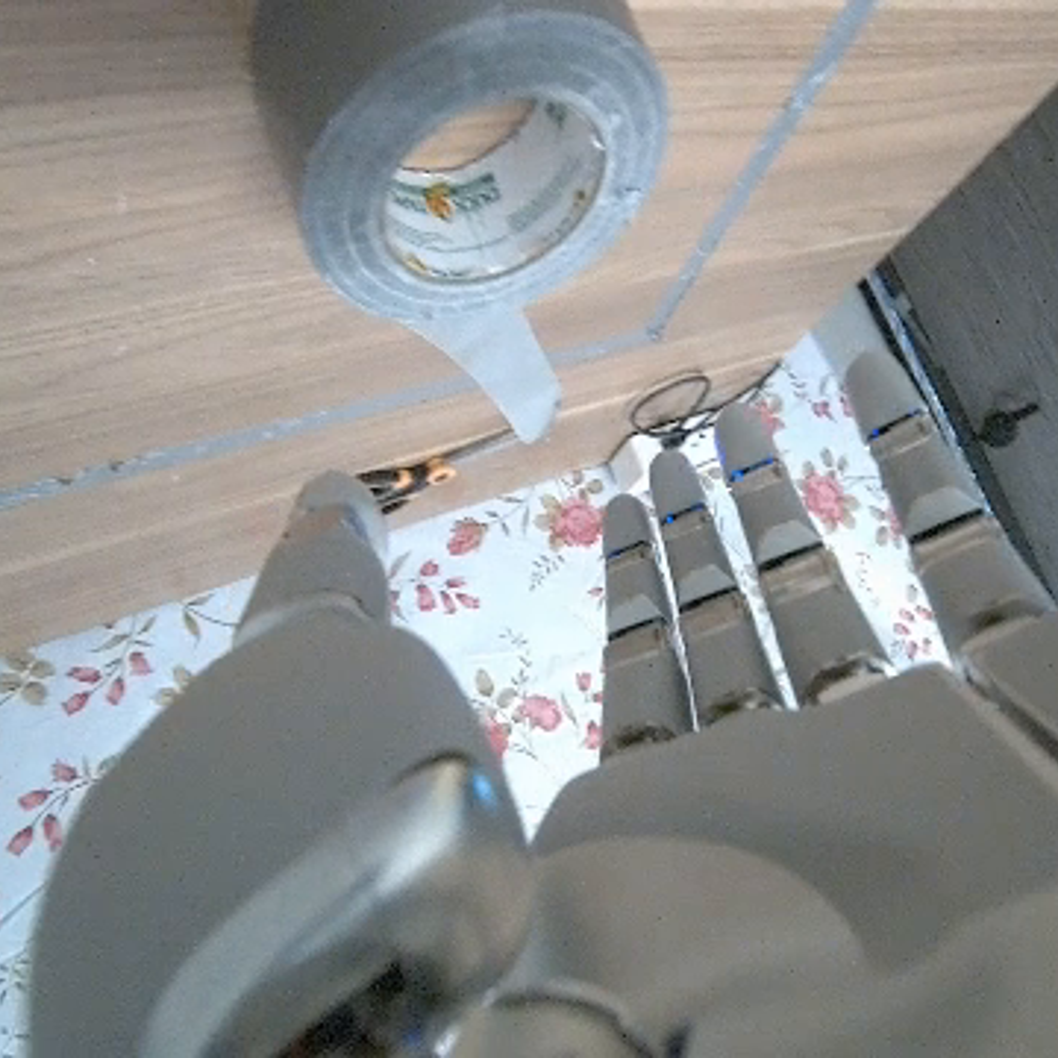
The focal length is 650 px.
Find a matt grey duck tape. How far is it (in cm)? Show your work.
Pixel: (448, 236)
Edge pixels: (298, 220), (630, 220)
Span in pixels = 630 - 298 = 332 px
Real span ~ 12.3 cm
Depth = focal length * real span / span in pixels = 650 * 12.3 / 332 = 24.1 cm
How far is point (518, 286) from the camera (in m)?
0.27
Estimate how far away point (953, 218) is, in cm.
163.9
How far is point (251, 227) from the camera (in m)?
0.26
